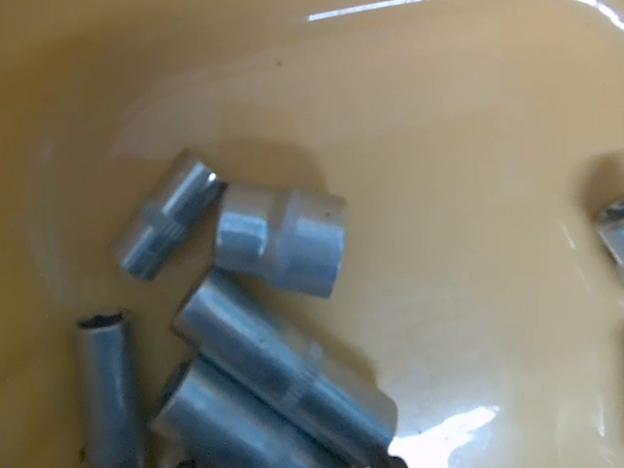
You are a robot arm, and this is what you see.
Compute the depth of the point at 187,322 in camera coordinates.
9 centimetres
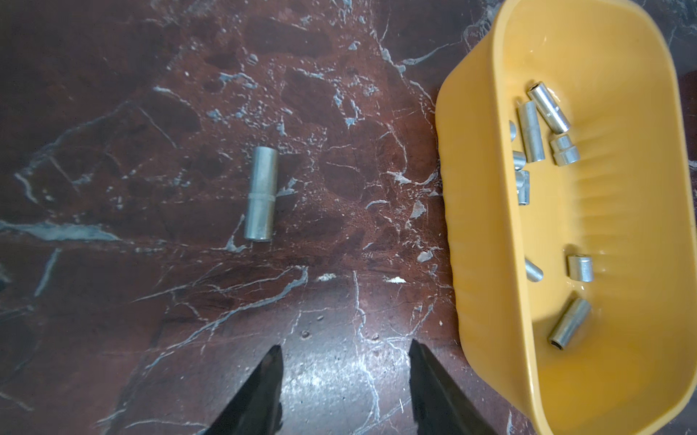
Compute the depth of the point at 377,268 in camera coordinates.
17 centimetres
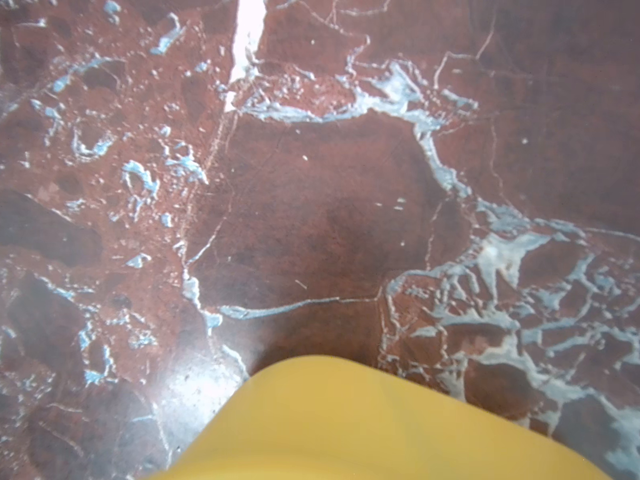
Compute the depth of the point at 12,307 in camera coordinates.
11 centimetres
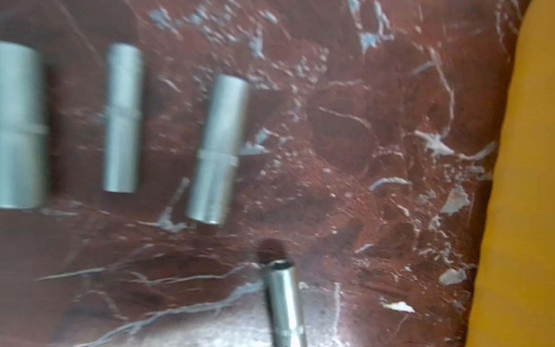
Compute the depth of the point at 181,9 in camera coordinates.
11 centimetres
